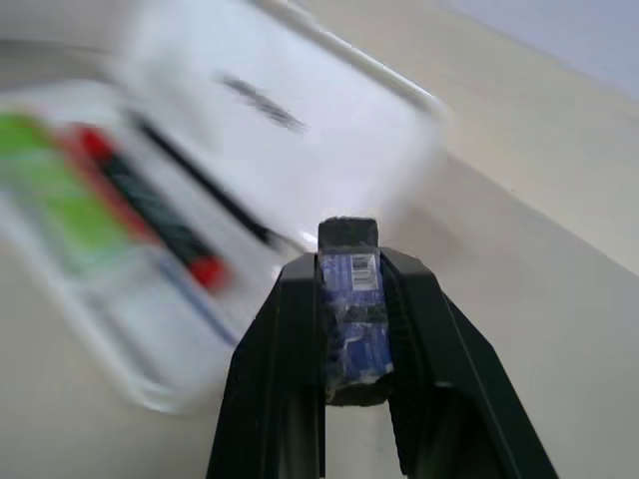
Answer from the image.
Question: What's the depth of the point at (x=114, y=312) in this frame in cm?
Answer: 16.9

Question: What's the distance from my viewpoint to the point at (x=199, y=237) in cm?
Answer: 20.0

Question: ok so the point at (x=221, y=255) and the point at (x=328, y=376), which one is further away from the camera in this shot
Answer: point at (x=221, y=255)

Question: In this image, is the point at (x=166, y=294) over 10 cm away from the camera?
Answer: Yes.

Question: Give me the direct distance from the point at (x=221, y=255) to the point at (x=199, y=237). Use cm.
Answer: 1.6

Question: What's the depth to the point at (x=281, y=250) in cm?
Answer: 20.1

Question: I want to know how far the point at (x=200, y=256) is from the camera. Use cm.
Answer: 19.3

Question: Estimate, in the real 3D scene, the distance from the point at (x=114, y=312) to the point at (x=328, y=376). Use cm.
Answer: 13.4

